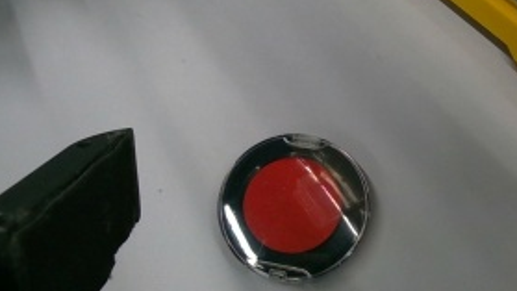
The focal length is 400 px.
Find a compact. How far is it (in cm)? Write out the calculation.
Location: (293, 197)
Endpoints: (252, 269), (334, 147)
Size in pixels = √((334 − 252)² + (269 − 147)²) = 147 px
True size ≈ 6.0 cm
Depth = focal length × true size / size in pixels = 400 × 6.0 / 147 = 16.3 cm
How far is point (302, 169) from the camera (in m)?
0.17
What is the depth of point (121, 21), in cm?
24.0
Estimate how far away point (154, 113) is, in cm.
20.4
